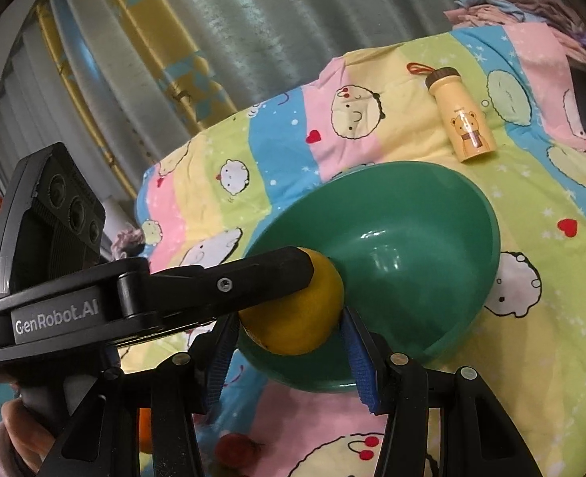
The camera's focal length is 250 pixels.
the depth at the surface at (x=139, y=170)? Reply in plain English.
From the look of it, the surface at (x=139, y=170) is 37.2 inches from the camera.

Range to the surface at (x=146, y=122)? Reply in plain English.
The surface at (x=146, y=122) sits 33.6 inches from the camera.

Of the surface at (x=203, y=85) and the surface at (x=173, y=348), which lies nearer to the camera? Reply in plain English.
From the camera's viewpoint, the closer of the surface at (x=203, y=85) and the surface at (x=173, y=348) is the surface at (x=173, y=348).

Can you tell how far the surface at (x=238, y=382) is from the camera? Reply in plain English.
From the look of it, the surface at (x=238, y=382) is 8.1 inches from the camera.

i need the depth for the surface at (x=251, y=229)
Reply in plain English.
From the look of it, the surface at (x=251, y=229) is 17.7 inches from the camera.

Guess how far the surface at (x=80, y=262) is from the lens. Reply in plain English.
The surface at (x=80, y=262) is at a depth of 4.1 inches.

